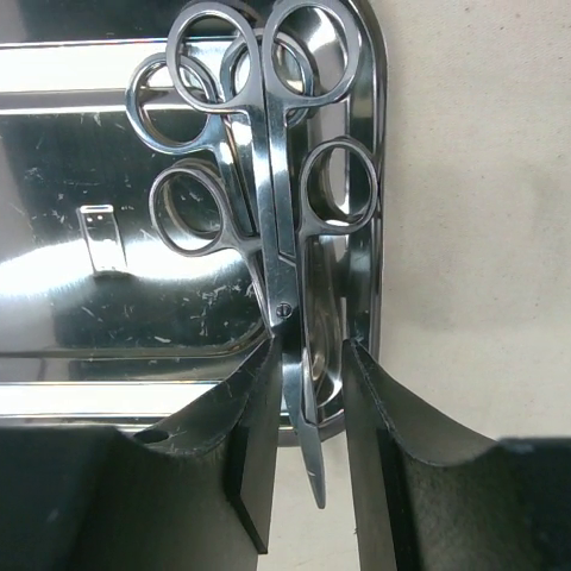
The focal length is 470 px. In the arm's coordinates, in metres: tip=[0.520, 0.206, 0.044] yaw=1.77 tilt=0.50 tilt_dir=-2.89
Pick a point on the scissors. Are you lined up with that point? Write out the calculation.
Scissors: pixel (264, 100)
Spot straight below the gripper: (311, 344)
Offset right in the picture ≈ -0.014 m
Offset up in the picture ≈ 0.074 m
Picture right, in the arm's axes = (cos(yaw), sin(yaw)) = (cos(1.77), sin(1.77)) = (-0.198, 0.980)
Picture up, in the arm's axes = (-sin(yaw), cos(yaw)) = (-0.980, -0.198)
Move = offset right * picture right + offset up * picture up = -0.014 * (-0.198, 0.980) + 0.074 * (-0.980, -0.198) = (-0.070, -0.028) m
Target = tip + move = (0.520, 0.206) + (-0.070, -0.028) = (0.450, 0.178) m
Length of the move = sqrt((-0.070)^2 + (-0.028)^2) = 0.075 m
Lined up (within 0.02 m)? 0.075 >= 0.02, so no
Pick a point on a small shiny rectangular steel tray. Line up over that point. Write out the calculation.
Small shiny rectangular steel tray: pixel (66, 318)
Spot straight below the gripper: (311, 344)
Offset right in the picture ≈ -0.091 m
Offset up in the picture ≈ 0.000 m
Picture right, in the arm's axes = (cos(yaw), sin(yaw)) = (cos(1.77), sin(1.77)) = (-0.198, 0.980)
Picture up, in the arm's axes = (-sin(yaw), cos(yaw)) = (-0.980, -0.198)
Move = offset right * picture right + offset up * picture up = -0.091 * (-0.198, 0.980) + 0.000 * (-0.980, -0.198) = (0.018, -0.089) m
Target = tip + move = (0.520, 0.206) + (0.018, -0.089) = (0.538, 0.117) m
Length of the move = sqrt(0.018^2 + (-0.089)^2) = 0.091 m
Lined up to begin with (within 0.02 m)? 0.091 >= 0.02, so no
